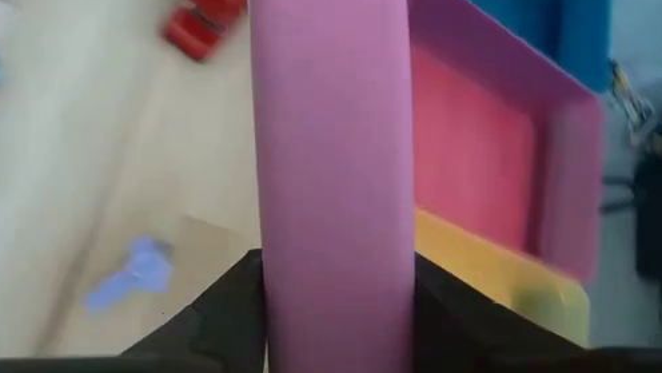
the spot at (x=43, y=215) z distance from camera ... 0.235 m
viewer distance to the spot at (x=619, y=193) ... 1.945 m
the spot at (x=308, y=135) ↔ the spot at (x=450, y=76) distance ... 0.386 m
